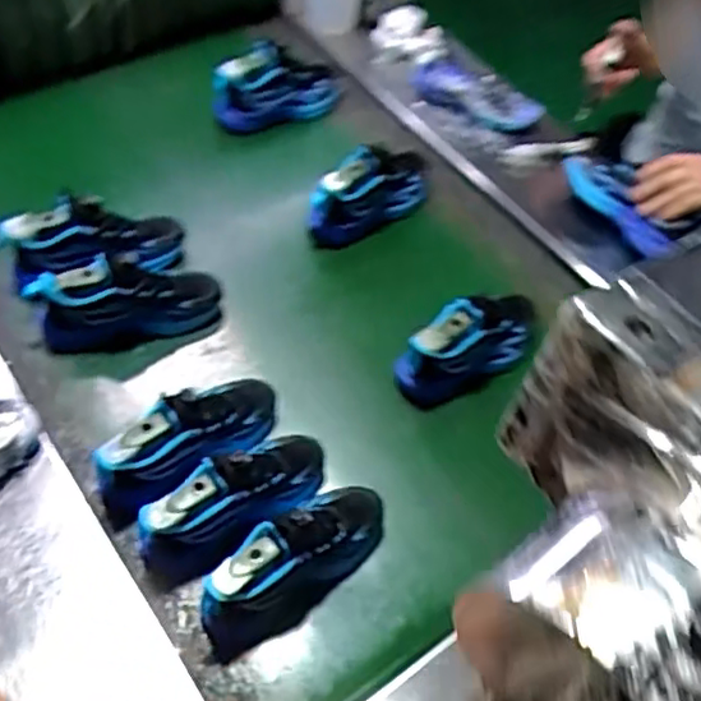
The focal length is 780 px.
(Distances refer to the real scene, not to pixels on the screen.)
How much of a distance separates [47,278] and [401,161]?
0.71 metres

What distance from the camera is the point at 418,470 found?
3.505ft

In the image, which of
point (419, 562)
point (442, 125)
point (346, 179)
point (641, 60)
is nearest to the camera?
point (419, 562)

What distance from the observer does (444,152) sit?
1518mm

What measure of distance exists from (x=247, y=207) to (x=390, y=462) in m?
0.54

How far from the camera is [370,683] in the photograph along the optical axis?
0.85m

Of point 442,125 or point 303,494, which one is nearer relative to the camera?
point 303,494

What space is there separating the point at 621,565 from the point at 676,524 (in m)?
0.02

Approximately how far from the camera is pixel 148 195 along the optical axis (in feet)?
4.21

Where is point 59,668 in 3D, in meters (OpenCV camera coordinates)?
(-0.310, 0.338, 0.820)

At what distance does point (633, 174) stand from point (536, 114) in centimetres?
30.1

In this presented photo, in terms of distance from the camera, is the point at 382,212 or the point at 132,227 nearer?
the point at 132,227

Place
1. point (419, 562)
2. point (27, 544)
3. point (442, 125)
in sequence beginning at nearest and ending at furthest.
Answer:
point (27, 544) → point (419, 562) → point (442, 125)

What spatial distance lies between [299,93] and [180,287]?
606 millimetres

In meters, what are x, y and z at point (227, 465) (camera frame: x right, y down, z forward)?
(-0.136, 0.128, 0.860)

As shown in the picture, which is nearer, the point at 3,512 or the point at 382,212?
the point at 3,512

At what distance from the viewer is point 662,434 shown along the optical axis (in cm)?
26.3

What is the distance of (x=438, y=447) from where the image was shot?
1083 millimetres

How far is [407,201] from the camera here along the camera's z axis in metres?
1.35

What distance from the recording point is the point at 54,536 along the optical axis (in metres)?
0.89

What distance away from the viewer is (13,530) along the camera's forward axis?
878mm

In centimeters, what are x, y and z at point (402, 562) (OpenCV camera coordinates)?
(6.6, 26.6, 97.4)

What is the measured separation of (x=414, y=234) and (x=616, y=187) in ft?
1.18
